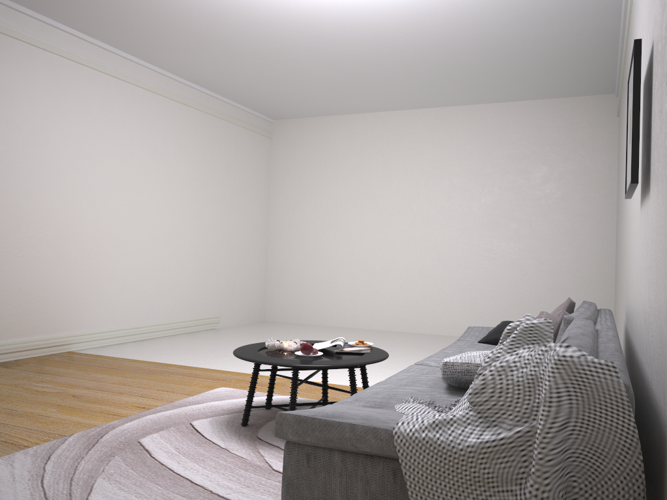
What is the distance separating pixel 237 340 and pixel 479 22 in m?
4.43

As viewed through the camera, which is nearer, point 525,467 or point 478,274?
point 525,467

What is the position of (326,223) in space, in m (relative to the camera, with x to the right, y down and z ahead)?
(-0.47, -0.41, 8.82)

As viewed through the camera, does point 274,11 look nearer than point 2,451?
No

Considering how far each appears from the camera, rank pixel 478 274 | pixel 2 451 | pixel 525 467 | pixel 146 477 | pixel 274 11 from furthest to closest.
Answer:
pixel 478 274
pixel 274 11
pixel 2 451
pixel 146 477
pixel 525 467

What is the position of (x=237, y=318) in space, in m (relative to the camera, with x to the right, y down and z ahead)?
(-1.75, 1.00, 8.48)

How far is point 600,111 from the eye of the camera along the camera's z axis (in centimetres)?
735

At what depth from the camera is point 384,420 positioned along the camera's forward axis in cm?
182

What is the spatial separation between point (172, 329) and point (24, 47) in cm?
348

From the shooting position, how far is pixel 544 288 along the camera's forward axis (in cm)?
756

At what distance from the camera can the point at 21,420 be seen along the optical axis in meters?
3.40

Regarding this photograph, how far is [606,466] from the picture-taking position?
5.05 feet

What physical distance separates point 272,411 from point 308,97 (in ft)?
17.1

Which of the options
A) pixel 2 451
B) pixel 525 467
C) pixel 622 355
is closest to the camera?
pixel 525 467

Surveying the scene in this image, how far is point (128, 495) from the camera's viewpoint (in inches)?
93.3

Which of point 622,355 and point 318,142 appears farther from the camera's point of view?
point 318,142

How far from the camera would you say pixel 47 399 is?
12.8 feet

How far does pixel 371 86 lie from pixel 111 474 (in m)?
5.78

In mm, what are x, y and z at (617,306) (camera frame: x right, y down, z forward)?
(2677, 571, 5913)

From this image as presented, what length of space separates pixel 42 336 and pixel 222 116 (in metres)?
3.83

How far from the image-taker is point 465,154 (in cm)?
802

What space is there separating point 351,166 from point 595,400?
7355 millimetres

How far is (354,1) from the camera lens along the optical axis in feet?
16.1
